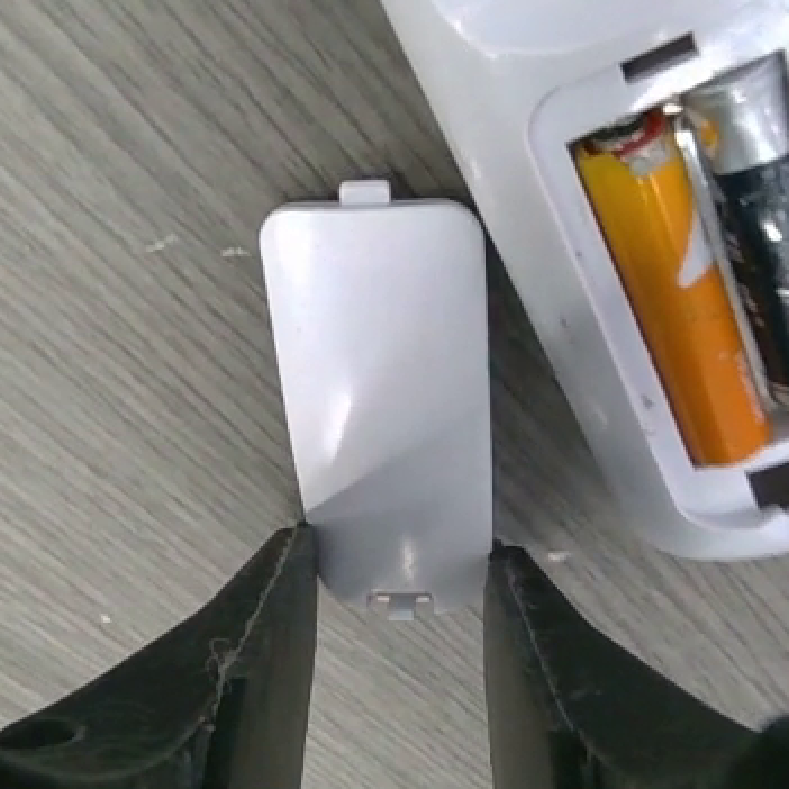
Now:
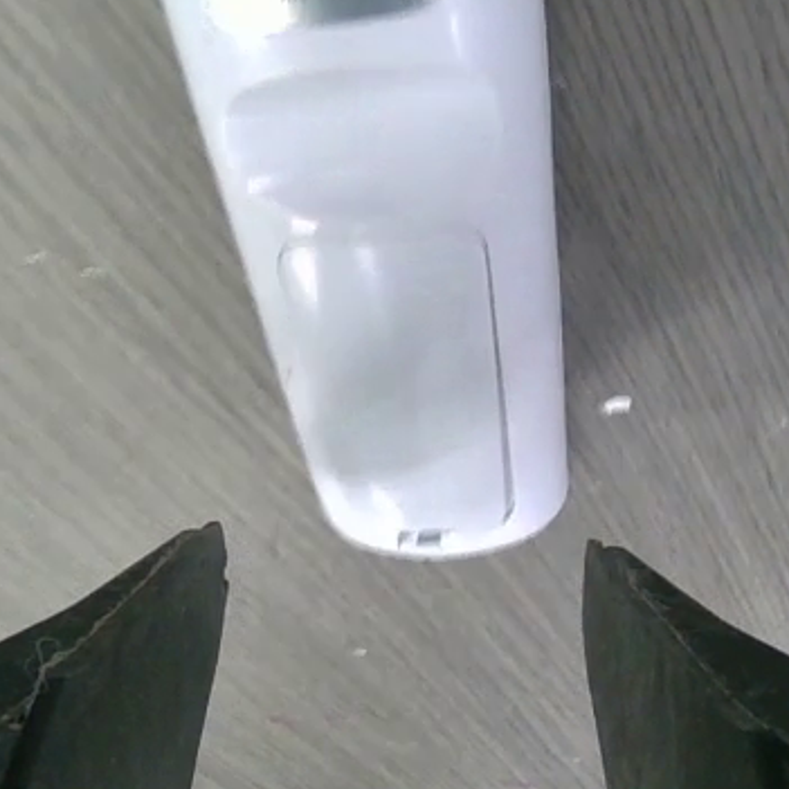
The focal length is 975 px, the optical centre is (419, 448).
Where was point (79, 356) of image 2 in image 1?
[222, 376]
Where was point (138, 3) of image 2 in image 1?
out of view
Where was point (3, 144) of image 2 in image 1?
[111, 87]
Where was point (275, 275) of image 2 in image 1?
[491, 162]
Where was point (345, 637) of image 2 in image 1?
hidden
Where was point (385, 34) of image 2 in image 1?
out of view
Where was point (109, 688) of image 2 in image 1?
on the gripper
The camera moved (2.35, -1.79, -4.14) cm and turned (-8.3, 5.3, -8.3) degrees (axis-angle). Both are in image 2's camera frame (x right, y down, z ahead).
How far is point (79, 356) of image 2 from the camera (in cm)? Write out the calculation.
Same point in image 1: (222, 376)
Lens distortion: small
With the camera's turn undone = (222, 376) rotated by (8.3, -5.3, 8.3) degrees = (144, 192)
Parallax in y = 192 − 356 = -164 px
Pixels from centre = 192 − 448 = -256 px
Depth = (focal length × move down − pixels from centre × move ahead) ÷ parallax = (975 × (-1.79) − (-256) × (-4.14)) ÷ (-164) = (-1745.25 − 1059.84) ÷ (-164) = -2805.09 ÷ (-164) = 17.1 cm
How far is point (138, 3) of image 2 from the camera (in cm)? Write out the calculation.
Same point in image 1: out of view, so can't triangulate
Depth ≈ 12.6 cm
